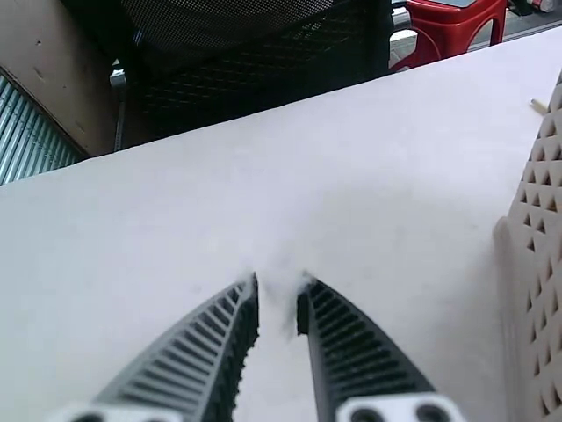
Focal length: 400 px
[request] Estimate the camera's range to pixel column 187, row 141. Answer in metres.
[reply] Somewhere near 0.391 m.
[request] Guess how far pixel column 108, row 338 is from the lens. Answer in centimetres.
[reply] I'd estimate 26.7 cm.
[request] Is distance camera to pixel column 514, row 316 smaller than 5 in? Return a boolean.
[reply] False
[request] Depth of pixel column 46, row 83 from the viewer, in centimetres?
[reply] Pixel column 46, row 83 sits about 108.0 cm away.
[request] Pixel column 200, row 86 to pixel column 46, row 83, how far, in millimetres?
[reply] Just about 711 mm.
